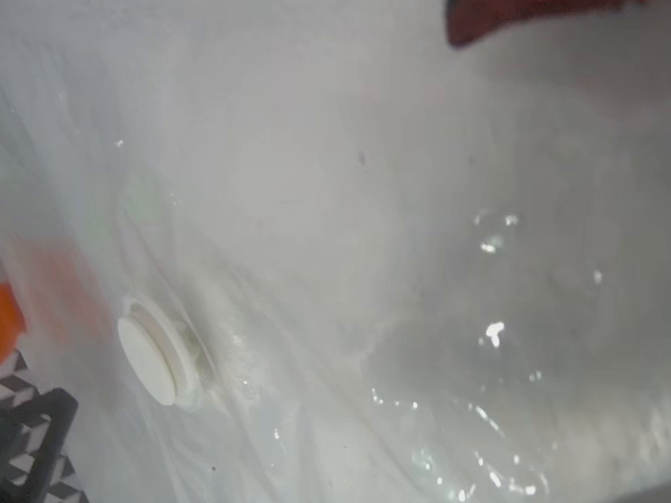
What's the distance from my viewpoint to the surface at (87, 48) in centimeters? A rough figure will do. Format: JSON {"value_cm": 17}
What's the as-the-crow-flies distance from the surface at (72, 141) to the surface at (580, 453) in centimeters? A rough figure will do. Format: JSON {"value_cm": 21}
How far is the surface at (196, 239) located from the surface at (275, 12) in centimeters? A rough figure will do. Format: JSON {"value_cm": 8}
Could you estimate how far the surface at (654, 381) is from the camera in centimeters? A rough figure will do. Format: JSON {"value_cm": 7}
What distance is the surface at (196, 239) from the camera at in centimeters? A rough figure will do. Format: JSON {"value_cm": 15}
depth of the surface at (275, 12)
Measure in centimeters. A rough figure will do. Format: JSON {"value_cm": 10}
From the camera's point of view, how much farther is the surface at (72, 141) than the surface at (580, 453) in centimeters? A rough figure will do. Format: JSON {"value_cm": 13}
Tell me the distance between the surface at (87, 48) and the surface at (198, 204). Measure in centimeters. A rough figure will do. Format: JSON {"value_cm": 7}
